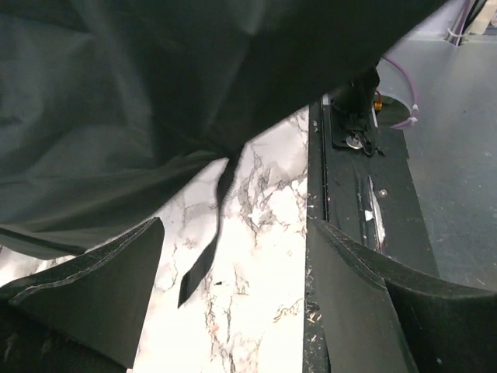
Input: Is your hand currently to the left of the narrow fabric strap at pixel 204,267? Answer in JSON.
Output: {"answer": false}
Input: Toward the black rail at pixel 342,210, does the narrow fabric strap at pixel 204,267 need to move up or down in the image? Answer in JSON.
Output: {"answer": "up"}
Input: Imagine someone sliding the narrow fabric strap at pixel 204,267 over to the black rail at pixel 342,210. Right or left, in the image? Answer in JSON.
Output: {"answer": "right"}
